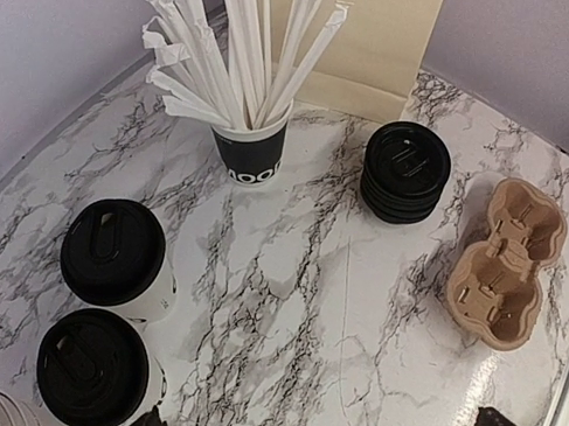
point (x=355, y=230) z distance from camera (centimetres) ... 42
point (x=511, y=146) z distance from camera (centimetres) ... 50
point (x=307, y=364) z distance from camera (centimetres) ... 35
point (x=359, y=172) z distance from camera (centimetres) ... 47
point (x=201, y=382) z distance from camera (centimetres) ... 34
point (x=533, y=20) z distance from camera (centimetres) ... 46
